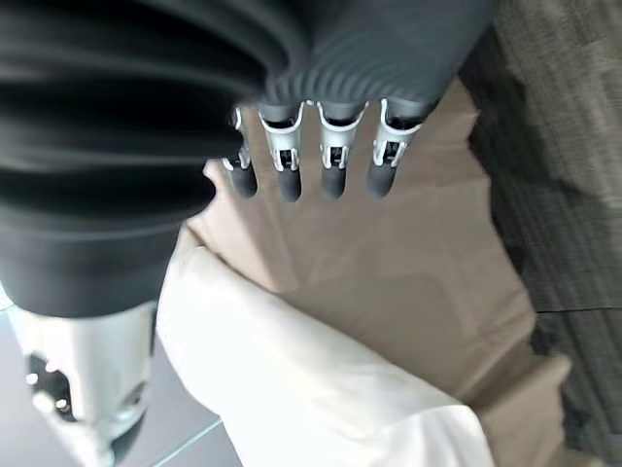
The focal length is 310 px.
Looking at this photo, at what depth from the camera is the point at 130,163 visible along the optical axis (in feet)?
0.200

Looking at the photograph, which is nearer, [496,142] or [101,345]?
[101,345]

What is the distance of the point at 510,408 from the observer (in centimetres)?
36.2

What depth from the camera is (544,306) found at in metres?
0.614

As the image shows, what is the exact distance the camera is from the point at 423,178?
1.430 ft

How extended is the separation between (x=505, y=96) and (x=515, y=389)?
476 mm

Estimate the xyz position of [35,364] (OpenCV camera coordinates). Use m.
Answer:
(-0.087, 0.039, 0.103)

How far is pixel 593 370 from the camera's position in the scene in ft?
1.915

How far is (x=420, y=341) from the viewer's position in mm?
374

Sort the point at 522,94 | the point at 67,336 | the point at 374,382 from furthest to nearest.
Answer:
the point at 522,94, the point at 374,382, the point at 67,336

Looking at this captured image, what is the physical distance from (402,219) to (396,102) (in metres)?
0.319

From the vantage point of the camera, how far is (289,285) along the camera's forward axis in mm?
347

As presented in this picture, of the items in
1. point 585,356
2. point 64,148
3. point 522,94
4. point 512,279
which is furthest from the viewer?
point 585,356

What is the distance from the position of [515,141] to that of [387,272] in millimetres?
392

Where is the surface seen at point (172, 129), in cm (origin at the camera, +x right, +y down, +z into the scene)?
(-2.4, -2.3, 6.1)

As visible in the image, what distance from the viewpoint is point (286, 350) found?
0.321 metres

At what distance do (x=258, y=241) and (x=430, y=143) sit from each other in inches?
11.67

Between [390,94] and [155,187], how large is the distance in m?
0.065

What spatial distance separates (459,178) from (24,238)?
505 millimetres

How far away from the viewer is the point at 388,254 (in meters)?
0.391

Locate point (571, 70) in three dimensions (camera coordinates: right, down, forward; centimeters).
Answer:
(41.5, -26.7, 45.6)

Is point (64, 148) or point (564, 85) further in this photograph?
point (564, 85)

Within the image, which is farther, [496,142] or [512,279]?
[496,142]
